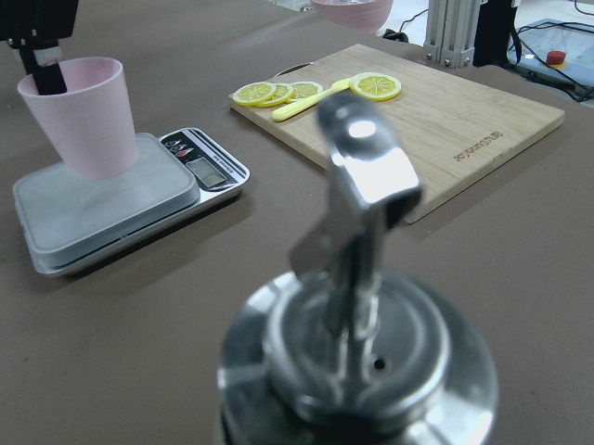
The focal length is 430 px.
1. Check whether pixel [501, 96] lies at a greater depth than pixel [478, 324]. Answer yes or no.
yes
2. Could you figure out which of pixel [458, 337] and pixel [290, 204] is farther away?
That's pixel [290, 204].
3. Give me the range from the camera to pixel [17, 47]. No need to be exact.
That's 311 millimetres.
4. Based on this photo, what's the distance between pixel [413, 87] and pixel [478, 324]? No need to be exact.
That's roughly 339 millimetres.
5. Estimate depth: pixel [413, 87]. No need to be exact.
Maybe 535 millimetres.
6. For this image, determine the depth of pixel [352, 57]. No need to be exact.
It's about 628 millimetres away.
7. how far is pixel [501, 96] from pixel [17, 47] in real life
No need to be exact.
Around 476 millimetres, point to point.
